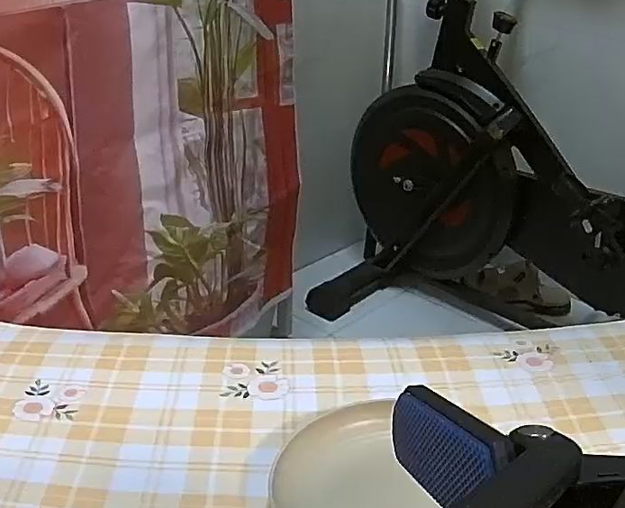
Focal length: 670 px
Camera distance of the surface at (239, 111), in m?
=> 1.078m.
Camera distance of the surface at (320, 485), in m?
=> 0.487m.
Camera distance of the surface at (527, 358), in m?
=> 0.653m.
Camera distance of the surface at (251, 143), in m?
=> 1.124m.
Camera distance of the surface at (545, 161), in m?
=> 1.371m.
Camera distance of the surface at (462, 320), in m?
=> 1.647m.
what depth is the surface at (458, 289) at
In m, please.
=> 1.711m.
